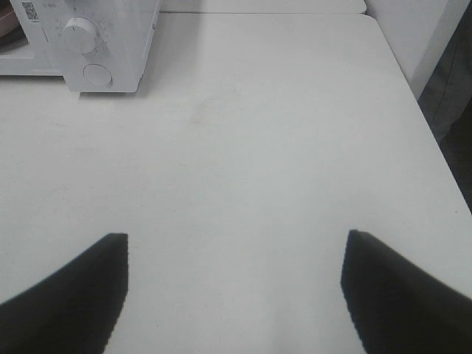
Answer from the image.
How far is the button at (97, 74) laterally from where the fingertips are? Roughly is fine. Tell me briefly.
7 in left, approximately.
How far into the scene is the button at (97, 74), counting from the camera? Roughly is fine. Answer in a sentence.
The depth is 19 in.
